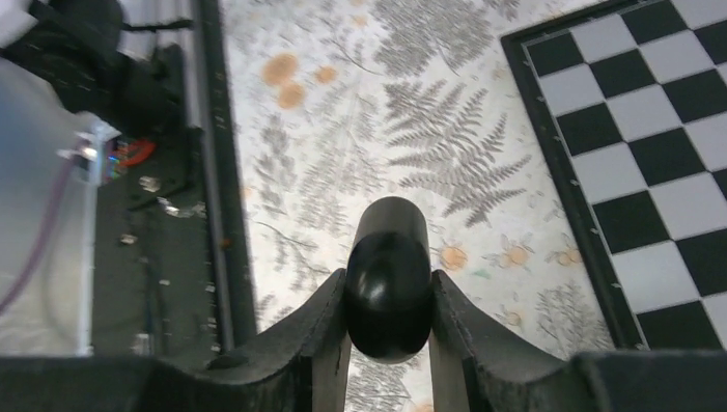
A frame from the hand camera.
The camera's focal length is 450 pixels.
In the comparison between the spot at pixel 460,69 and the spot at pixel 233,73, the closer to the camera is the spot at pixel 460,69.
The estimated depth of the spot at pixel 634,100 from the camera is 29 cm.
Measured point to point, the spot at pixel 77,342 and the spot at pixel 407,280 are 39 cm apart.
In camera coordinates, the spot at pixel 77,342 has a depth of 39 cm.
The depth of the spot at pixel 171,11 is 56 cm.
